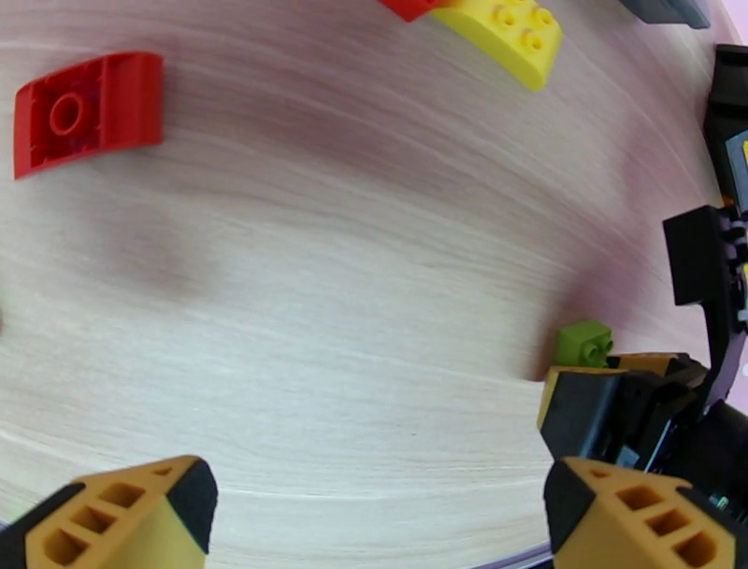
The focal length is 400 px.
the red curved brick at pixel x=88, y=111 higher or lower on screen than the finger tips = higher
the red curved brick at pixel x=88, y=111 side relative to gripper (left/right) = left
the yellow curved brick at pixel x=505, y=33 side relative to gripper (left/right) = right
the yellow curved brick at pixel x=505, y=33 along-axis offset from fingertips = 10 centimeters
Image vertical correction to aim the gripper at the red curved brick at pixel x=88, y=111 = up
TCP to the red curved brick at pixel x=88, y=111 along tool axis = 4 centimeters
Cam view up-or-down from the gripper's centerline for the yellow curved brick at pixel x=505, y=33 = up
